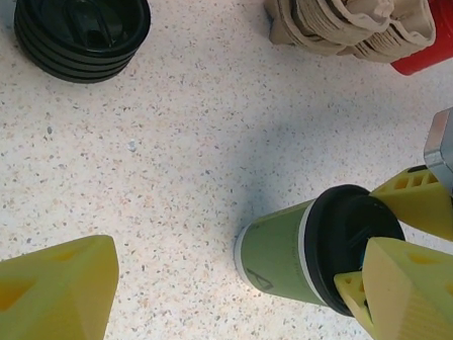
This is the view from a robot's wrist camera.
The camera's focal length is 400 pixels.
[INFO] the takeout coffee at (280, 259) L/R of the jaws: right
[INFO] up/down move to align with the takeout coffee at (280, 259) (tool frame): down by 0.148 m
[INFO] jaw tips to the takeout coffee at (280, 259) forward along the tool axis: 0.135 m
